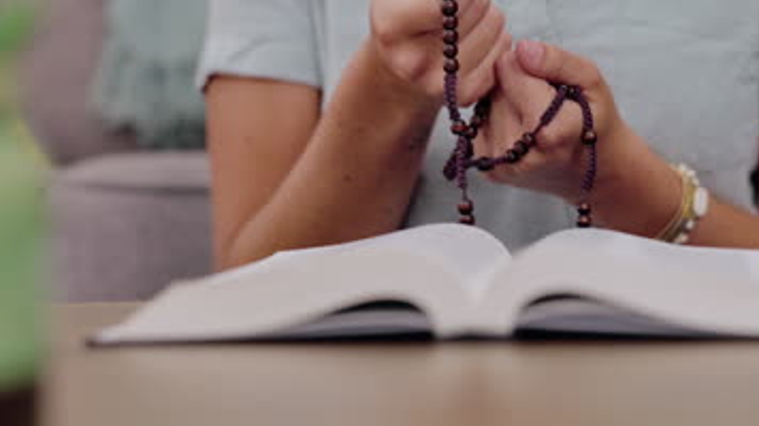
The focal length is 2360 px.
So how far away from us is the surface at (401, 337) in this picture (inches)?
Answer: 38.2
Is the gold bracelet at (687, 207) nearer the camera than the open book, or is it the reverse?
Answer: open book
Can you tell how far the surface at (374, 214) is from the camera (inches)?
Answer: 52.5
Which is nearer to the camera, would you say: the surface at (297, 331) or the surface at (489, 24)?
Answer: surface at (297, 331)
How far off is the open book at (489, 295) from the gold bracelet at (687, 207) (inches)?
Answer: 14.3
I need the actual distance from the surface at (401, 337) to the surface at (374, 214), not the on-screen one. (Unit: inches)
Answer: 14.5
